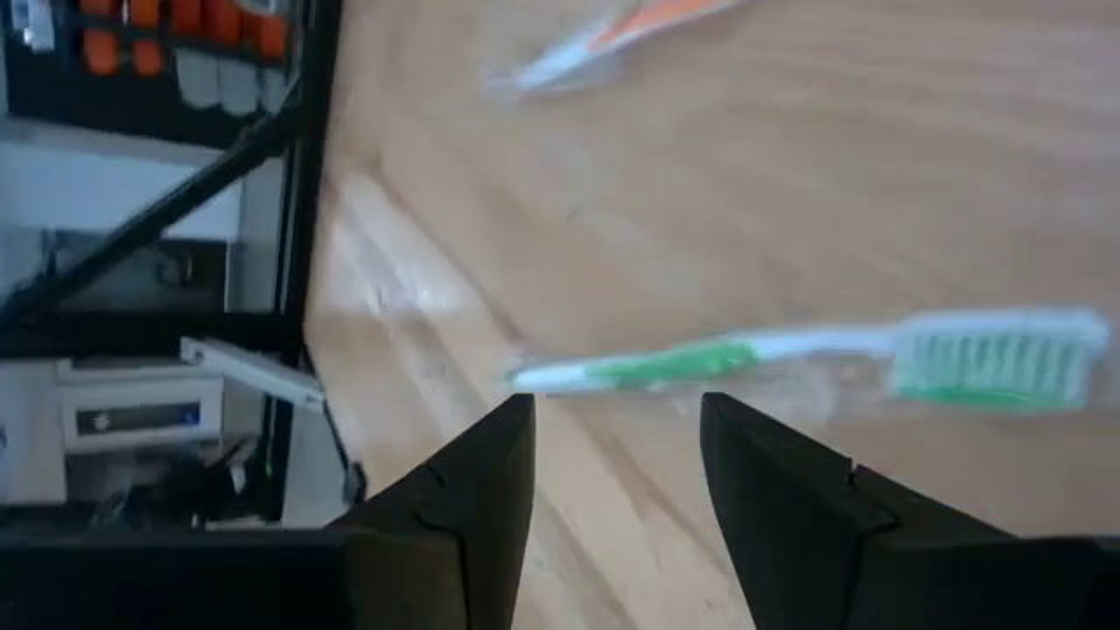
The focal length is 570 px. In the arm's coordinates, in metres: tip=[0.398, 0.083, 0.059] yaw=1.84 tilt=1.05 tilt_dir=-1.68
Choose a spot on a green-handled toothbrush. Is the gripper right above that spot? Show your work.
Green-handled toothbrush: at (714, 359)
Where the gripper would land: (796, 390)
Offset right in the image ≈ -0.024 m
Offset up in the image ≈ 0.006 m
Image right, in the arm's axes = (cos(yaw), sin(yaw)) = (cos(1.84), sin(1.84)) = (-0.266, 0.964)
Image up, in the arm's axes = (-sin(yaw), cos(yaw)) = (-0.964, -0.266)
Move = offset right × image right + offset up × image up = -0.024 × (-0.266, 0.964) + 0.006 × (-0.964, -0.266) = (0.001, -0.025) m
Goal = tip + move = (0.398, 0.083) + (0.001, -0.025) = (0.399, 0.058) m
Distance to move = √(0.001² + (-0.025)²) = 0.025 m
Lined up (within 0.02 m)? 0.025 ≥ 0.02, so no
